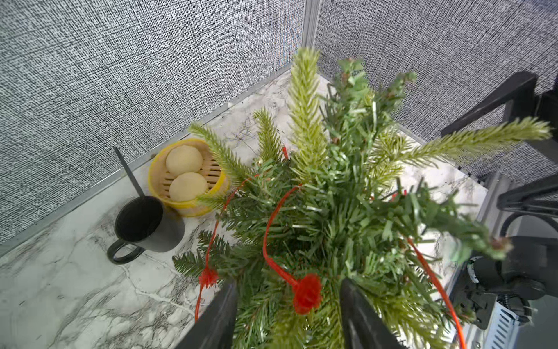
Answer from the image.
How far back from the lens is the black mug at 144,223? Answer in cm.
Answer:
Estimated at 38.0 centimeters.
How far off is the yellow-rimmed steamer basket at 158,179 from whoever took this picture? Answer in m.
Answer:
0.429 meters, roughly.
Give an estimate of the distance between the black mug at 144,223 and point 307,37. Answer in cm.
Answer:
Somewhere around 73.8 centimeters.
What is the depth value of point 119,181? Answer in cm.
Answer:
Roughly 46.5 centimeters from the viewpoint.
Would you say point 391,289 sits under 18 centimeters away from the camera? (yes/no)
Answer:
yes
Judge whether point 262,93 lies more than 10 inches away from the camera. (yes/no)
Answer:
yes
